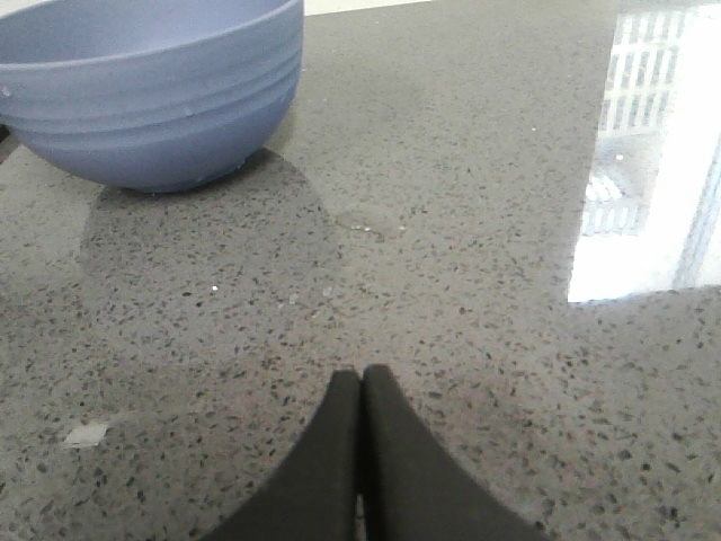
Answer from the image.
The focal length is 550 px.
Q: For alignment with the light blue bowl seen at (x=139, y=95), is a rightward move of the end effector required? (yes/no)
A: no
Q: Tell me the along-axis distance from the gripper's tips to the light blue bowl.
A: ~11.0 cm
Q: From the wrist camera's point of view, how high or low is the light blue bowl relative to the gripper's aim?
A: 5.6 cm up
